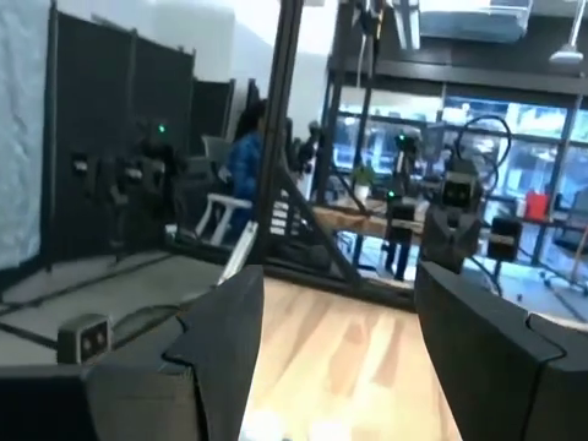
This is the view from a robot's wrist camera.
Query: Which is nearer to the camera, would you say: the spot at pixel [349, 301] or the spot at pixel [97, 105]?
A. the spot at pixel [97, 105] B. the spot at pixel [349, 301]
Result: B
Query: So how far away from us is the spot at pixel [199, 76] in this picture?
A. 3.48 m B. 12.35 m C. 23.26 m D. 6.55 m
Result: A
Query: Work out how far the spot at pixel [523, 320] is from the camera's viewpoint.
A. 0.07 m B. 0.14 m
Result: A
